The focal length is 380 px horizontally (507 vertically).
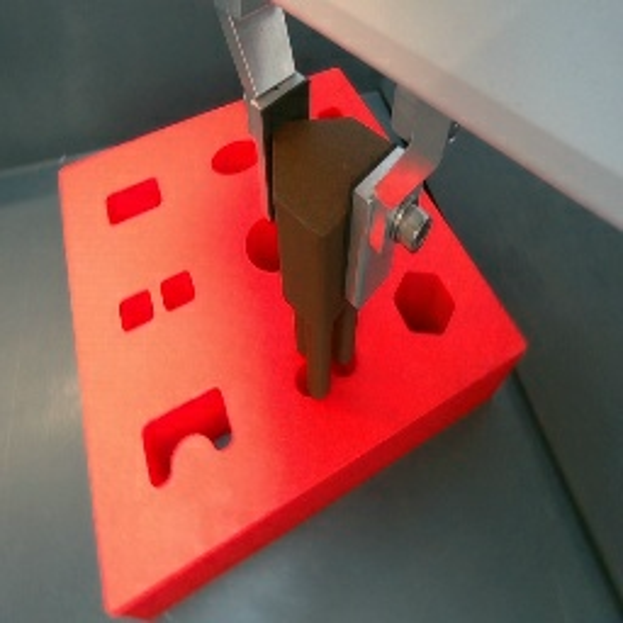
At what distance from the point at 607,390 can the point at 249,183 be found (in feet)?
0.781

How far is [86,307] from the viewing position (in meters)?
0.221

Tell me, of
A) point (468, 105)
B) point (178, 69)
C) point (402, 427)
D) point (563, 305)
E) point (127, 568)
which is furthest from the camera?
point (178, 69)

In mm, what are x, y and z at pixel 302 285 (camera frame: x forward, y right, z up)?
(138, -1, 7)

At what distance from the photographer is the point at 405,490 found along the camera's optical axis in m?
0.227

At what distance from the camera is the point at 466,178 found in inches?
11.88

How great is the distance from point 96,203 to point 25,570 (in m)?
0.171

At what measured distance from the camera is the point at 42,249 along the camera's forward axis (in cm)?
30.6

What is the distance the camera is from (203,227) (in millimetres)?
247

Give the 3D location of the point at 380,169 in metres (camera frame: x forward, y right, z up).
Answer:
(0.117, 0.024, 0.033)

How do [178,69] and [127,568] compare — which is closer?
[127,568]

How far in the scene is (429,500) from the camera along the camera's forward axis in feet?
0.735

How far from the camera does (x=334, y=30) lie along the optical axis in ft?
0.286

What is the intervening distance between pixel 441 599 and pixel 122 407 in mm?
186

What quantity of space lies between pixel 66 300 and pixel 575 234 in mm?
355

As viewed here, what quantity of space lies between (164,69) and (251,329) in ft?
0.743

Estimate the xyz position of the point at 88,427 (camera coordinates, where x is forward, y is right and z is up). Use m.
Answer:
(0.191, -0.109, -0.044)

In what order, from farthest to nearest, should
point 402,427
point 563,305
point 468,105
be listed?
point 563,305 > point 402,427 > point 468,105

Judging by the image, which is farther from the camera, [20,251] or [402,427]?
[20,251]

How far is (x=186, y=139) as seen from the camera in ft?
0.931

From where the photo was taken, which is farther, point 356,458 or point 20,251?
point 20,251

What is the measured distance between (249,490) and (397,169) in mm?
128

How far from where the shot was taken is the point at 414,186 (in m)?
0.108
